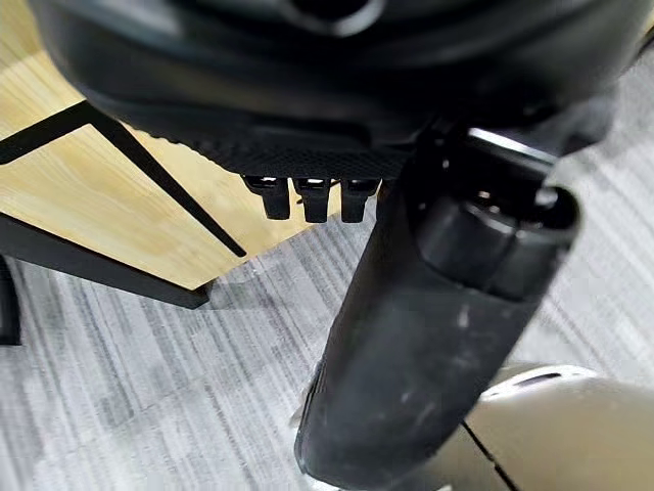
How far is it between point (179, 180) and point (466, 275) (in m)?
0.353

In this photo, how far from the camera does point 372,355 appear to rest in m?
0.066

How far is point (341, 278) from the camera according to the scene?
2.248 ft

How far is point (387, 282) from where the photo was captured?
0.199 ft

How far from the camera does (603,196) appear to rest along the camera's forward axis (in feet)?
2.365

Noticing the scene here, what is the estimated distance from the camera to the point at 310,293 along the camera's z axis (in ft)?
2.227

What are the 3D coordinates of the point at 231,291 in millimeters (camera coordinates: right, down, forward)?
(-245, 69, 685)

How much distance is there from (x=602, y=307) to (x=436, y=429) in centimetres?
77.8

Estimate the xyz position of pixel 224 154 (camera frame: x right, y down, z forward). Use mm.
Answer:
(-27, -24, 71)

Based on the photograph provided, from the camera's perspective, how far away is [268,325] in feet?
2.176

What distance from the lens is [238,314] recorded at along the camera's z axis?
2.203 ft

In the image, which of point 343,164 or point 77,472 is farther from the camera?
point 77,472

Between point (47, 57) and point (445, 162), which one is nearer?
point (445, 162)

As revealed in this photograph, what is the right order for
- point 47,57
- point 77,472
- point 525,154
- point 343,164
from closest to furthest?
point 525,154
point 343,164
point 47,57
point 77,472

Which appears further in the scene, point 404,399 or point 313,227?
point 313,227

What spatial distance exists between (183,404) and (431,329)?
71.7 cm

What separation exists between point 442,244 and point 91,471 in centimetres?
85.9

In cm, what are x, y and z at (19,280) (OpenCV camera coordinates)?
(-74.9, 4.7, 71.4)

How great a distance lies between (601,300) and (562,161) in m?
0.334

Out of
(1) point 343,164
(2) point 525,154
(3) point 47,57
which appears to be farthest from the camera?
(3) point 47,57

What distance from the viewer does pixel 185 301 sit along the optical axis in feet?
2.117

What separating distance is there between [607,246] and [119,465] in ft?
3.648

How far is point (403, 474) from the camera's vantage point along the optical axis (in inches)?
3.36
